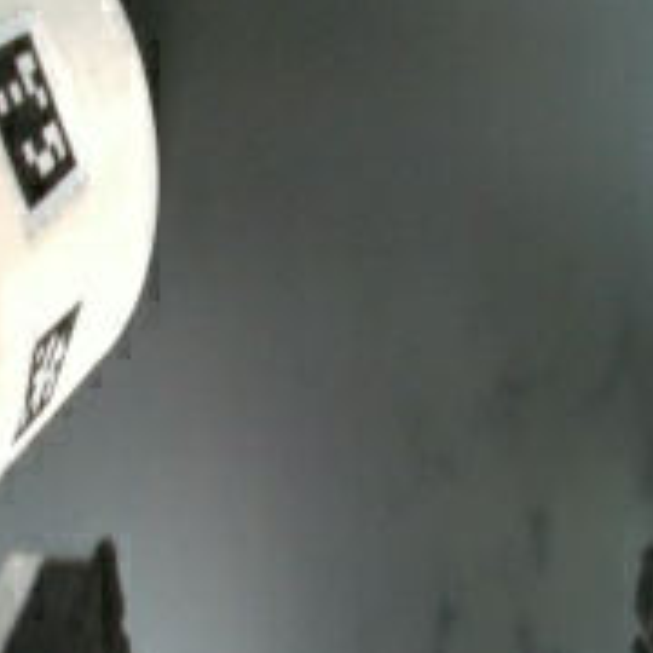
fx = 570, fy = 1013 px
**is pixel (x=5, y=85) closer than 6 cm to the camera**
nope

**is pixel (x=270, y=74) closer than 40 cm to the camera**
yep

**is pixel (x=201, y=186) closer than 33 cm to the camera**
yep

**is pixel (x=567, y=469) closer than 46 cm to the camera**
yep

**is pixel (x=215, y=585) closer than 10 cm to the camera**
nope

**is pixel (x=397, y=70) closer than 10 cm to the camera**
nope

